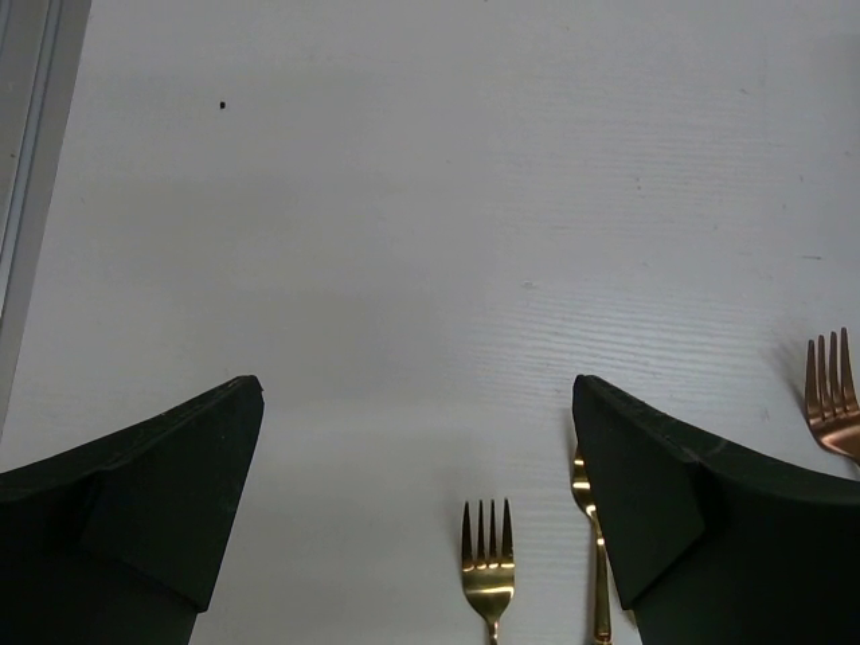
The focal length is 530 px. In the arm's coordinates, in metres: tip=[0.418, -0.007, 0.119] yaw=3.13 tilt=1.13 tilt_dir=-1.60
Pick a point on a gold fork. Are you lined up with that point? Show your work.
Gold fork: at (488, 567)
Where the gripper would land, going straight down: (417, 415)
Offset right in the picture ~ 0.032 m
Offset up in the picture ~ -0.069 m
Picture right, in the arm's axes = (cos(yaw), sin(yaw)) = (cos(3.13), sin(3.13)) = (-1.000, 0.012)
Picture up, in the arm's axes = (-sin(yaw), cos(yaw)) = (-0.012, -1.000)
Move = offset right * picture right + offset up * picture up = 0.032 * (-1.000, 0.012) + (-0.069) * (-0.012, -1.000) = (-0.031, 0.069) m
New position = tip + move = (0.418, -0.007) + (-0.031, 0.069) = (0.387, 0.062) m
Length of the move = sqrt((-0.031)**2 + 0.069**2) = 0.076 m
Lined up (within 0.02 m)? 0.076 >= 0.02, so no
